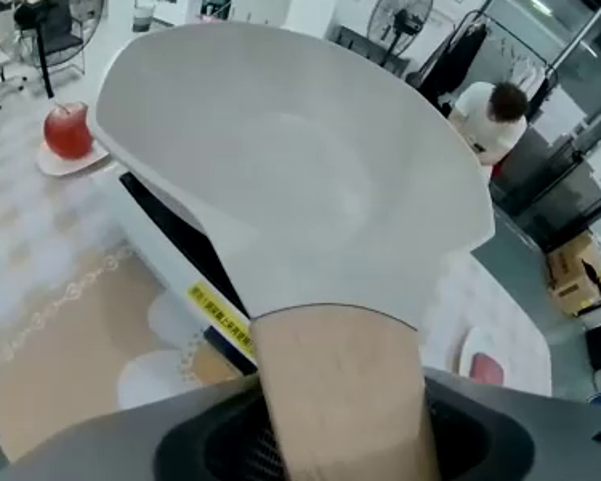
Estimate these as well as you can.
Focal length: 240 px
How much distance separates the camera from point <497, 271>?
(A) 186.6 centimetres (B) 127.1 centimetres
(A) 186.6 centimetres
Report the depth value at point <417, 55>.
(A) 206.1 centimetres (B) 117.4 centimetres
(A) 206.1 centimetres
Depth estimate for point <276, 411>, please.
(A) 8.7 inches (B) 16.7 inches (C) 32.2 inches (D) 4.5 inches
(D) 4.5 inches
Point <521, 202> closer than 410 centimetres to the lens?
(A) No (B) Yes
(B) Yes
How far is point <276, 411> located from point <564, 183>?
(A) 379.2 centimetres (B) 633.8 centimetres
(A) 379.2 centimetres
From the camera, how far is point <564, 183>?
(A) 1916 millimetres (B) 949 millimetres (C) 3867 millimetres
(A) 1916 millimetres
